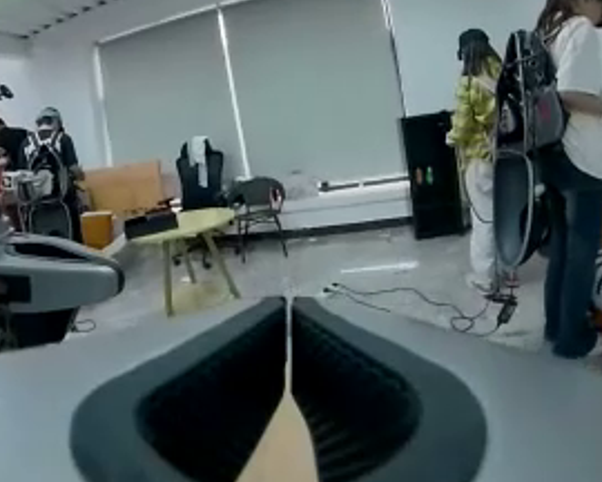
From where the picture was taken, the surface at x=462, y=324 is about 166 centimeters away.
Looking through the camera, the surface at x=382, y=288 is about 218 centimeters away.
In this photo, of the surface at x=449, y=315 and the surface at x=219, y=137, the one closer to the camera is the surface at x=449, y=315.
